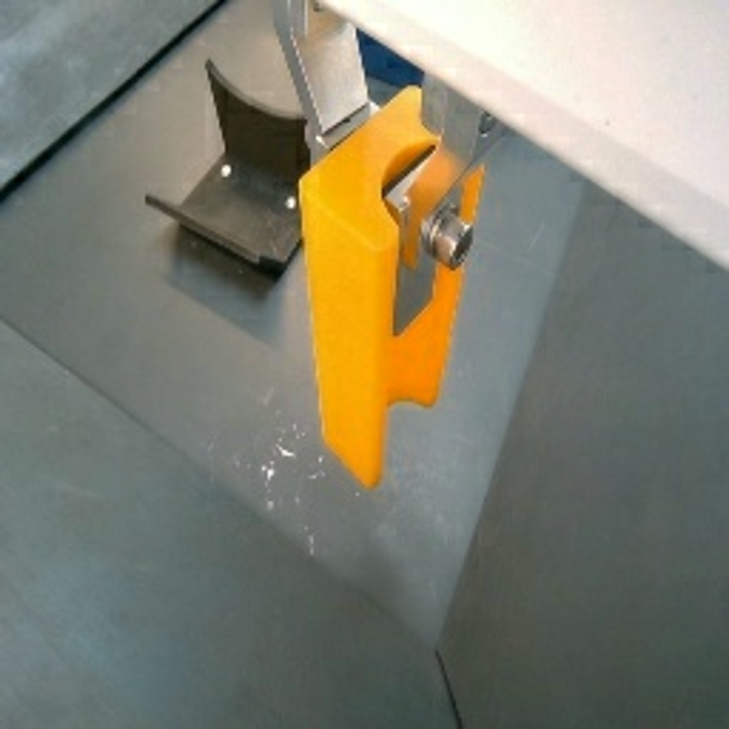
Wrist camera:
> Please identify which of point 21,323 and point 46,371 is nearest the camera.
point 46,371
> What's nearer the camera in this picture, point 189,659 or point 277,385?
point 189,659
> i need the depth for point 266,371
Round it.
34 centimetres
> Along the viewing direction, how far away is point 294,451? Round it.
31 centimetres
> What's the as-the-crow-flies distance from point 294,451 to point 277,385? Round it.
4 centimetres
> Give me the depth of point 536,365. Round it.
32 centimetres
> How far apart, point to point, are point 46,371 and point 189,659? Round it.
22 centimetres
